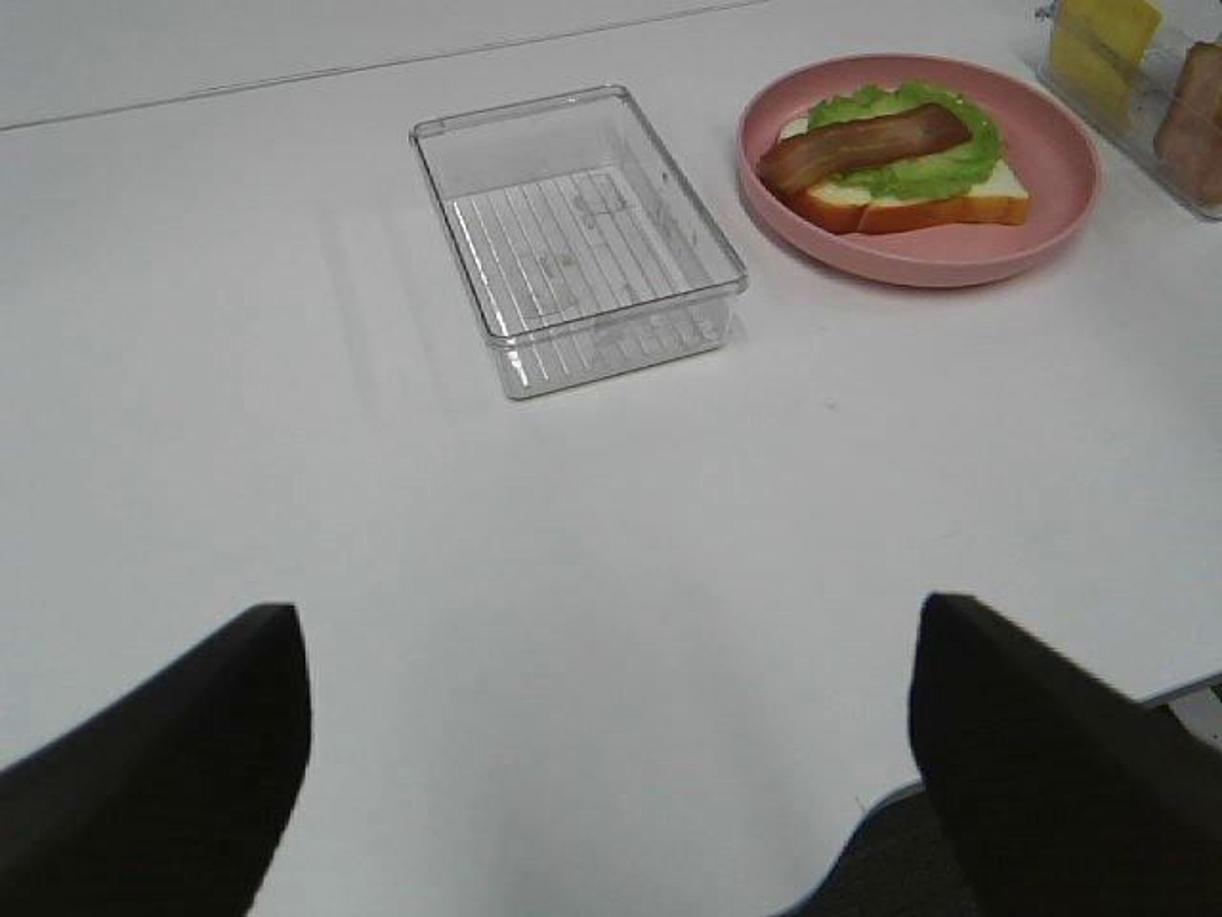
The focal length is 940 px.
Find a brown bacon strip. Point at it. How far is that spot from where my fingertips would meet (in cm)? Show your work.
Where the fingertips would meet: at (607, 664), depth ≈ 12.1 cm
Brown bacon strip: at (808, 157), depth ≈ 55.1 cm
Forward = object depth − fingertip depth = 55.1 − 12.1 = 43.0 cm
Right of the fingertips ≈ 11.7 cm
Down from the fingertips ≈ -18.3 cm
Total distance = √(forward² + right² + down²) = √(43.0² + 11.7² + (-18.3)²) = 48.2 cm
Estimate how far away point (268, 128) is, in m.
0.626
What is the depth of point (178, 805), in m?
0.087
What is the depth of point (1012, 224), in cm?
55.4
